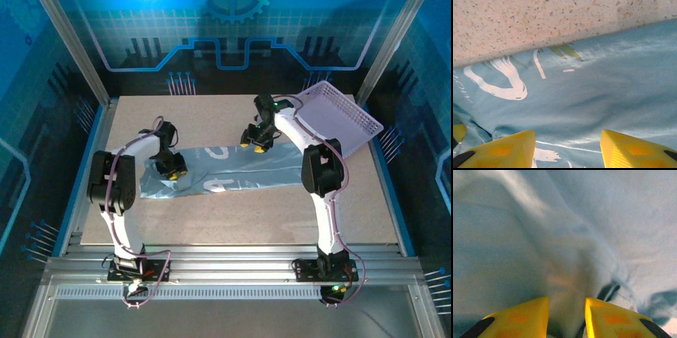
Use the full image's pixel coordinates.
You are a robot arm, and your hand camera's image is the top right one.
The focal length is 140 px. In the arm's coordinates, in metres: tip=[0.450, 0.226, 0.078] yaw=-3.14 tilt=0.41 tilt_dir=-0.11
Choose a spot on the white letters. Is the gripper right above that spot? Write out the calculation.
White letters: pixel (517, 82)
Spot straight below the gripper: (590, 95)
Offset right in the picture ≈ -0.099 m
Offset up in the picture ≈ -0.001 m
Picture right, in the arm's axes = (cos(yaw), sin(yaw)) = (cos(-3.14), sin(-3.14)) = (-1.000, -0.002)
Picture up, in the arm's axes = (-sin(yaw), cos(yaw)) = (0.002, -1.000)
Move = offset right · picture right + offset up · picture up = -0.099 · (-1.000, -0.002) + (-0.001) · (0.002, -1.000) = (0.099, 0.001) m
Goal = tip + move = (0.450, 0.226) + (0.099, 0.001) = (0.549, 0.227) m
Distance to move = √(0.099² + 0.001²) = 0.099 m
Lined up (within 0.02 m)? 0.099 ≥ 0.02, so no
